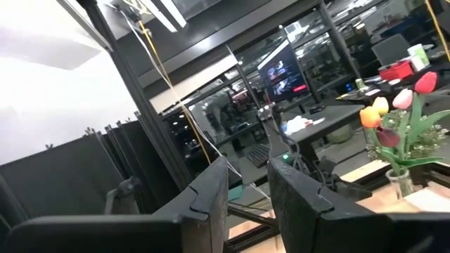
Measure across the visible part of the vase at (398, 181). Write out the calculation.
True size ≈ 4.5 cm
Opposite edges: (392, 185), (410, 176)
Size in the image = sqrt((410 - 392)^2 + (185 - 176)^2) = 20 px
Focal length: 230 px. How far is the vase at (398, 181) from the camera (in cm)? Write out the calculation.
Distance from the camera = focal length * true size / size in the image = 230 * 4.5 / 20 = 51.8 cm
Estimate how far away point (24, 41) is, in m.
2.442
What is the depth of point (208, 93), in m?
3.697
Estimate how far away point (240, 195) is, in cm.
348.2
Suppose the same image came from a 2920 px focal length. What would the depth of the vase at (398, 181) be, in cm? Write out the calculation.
Distance from the camera = focal length * true size / size in the image = 2920 * 4.5 / 20 = 657.0 cm
